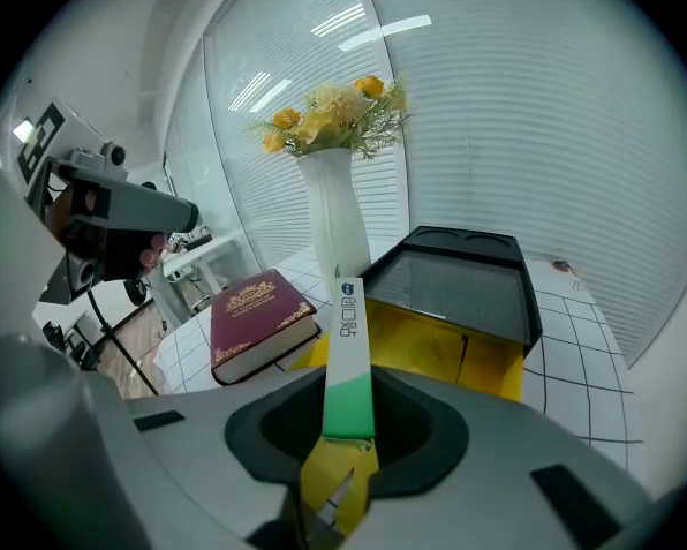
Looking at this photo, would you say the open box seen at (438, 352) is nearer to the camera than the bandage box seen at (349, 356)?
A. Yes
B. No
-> B
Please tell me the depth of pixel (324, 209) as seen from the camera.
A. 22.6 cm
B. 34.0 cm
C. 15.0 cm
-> A
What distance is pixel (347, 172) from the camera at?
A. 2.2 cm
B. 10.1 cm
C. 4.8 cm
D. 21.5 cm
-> D
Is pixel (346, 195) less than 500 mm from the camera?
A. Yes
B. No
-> A
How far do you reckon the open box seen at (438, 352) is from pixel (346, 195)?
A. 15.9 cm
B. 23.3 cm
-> B
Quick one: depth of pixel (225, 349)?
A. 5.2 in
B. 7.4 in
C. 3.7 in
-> B
